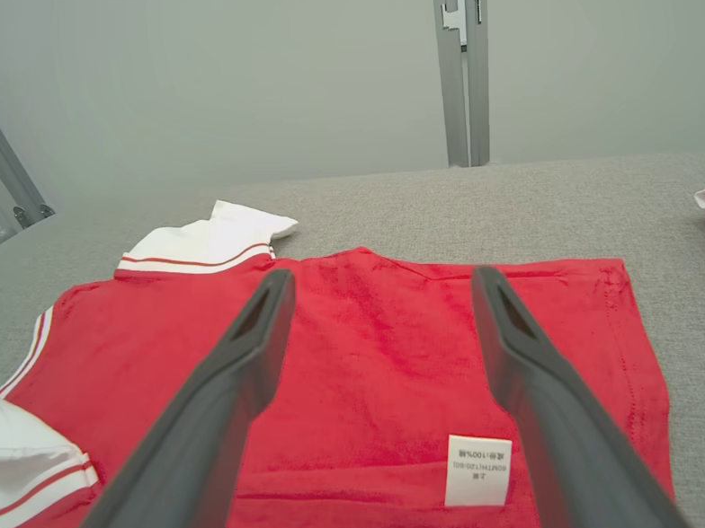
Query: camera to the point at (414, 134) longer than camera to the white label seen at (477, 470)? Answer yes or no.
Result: Yes
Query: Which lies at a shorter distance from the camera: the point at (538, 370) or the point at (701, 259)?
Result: point at (538, 370)
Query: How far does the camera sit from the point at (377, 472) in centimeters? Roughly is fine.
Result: 22
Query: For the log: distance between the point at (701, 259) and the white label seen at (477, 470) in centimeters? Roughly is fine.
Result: 23
